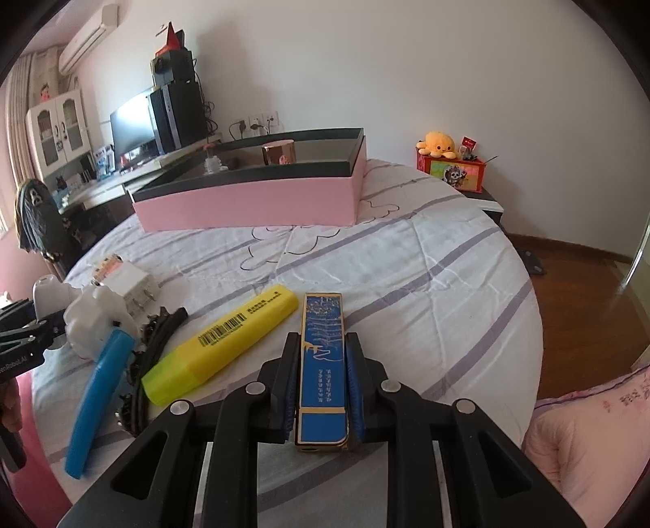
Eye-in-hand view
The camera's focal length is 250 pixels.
The estimated distance from the colourful box at (451, 171) to the yellow highlighter at (223, 345) is 1214mm.
The black hair clip at (154, 337) is at a depth of 130mm.
The estimated distance from the black hair clip at (154, 337) to the point at (107, 266) is 131mm.
Of the colourful box at (451, 171) and the point at (420, 250), the more remote from the camera is the colourful box at (451, 171).
The range from the camera to the yellow highlighter at (223, 345) is 119mm.
As the crow flies, the point at (170, 253) to the point at (499, 377) is 281mm.
